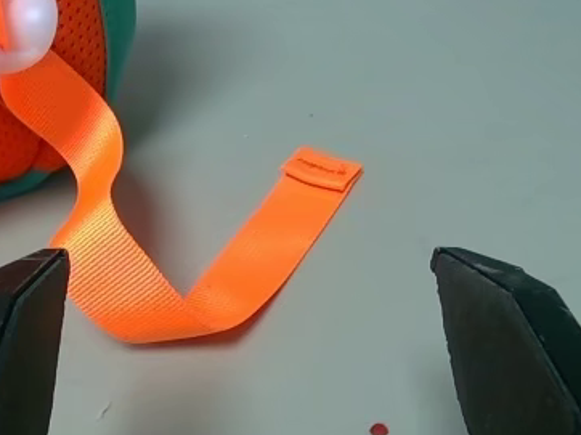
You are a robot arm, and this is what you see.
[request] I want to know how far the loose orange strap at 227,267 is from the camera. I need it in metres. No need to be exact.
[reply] about 0.20 m
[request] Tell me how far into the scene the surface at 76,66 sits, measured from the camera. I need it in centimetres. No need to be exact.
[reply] about 21 cm
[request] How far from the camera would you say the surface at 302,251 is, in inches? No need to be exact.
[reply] about 8 in
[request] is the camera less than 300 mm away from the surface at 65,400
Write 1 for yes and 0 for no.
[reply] 1
